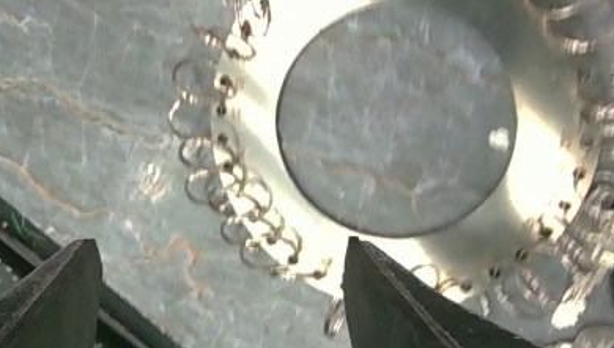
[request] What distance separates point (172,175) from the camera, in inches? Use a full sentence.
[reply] In this image, the depth of point (172,175) is roughly 11 in.
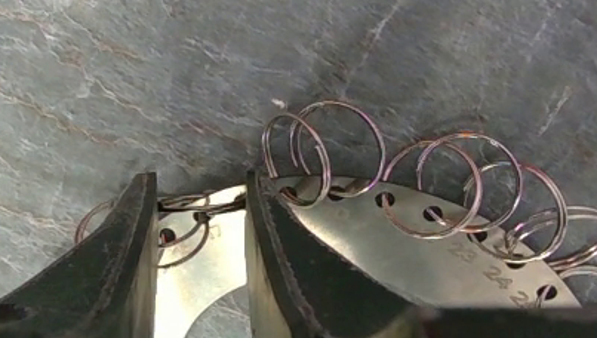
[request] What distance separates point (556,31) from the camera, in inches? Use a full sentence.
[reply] In this image, the depth of point (556,31) is roughly 6 in.
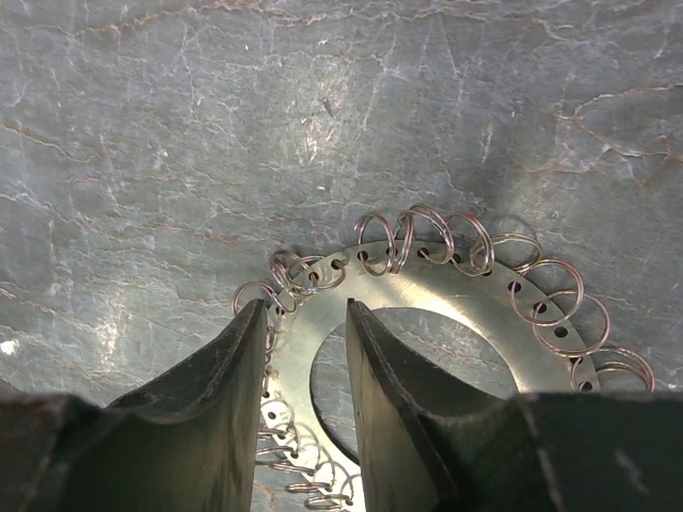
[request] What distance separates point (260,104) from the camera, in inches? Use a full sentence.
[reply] In this image, the depth of point (260,104) is roughly 7 in.
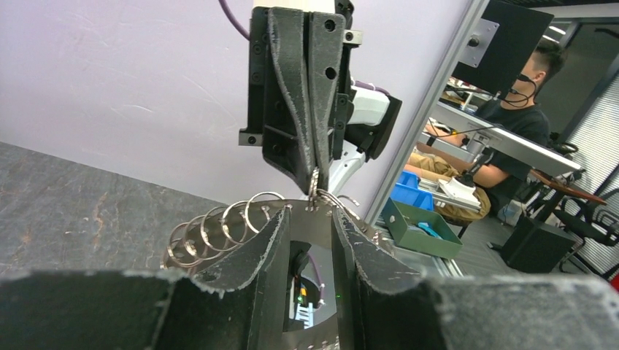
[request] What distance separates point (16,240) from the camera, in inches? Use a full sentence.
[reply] In this image, the depth of point (16,240) is roughly 21 in.
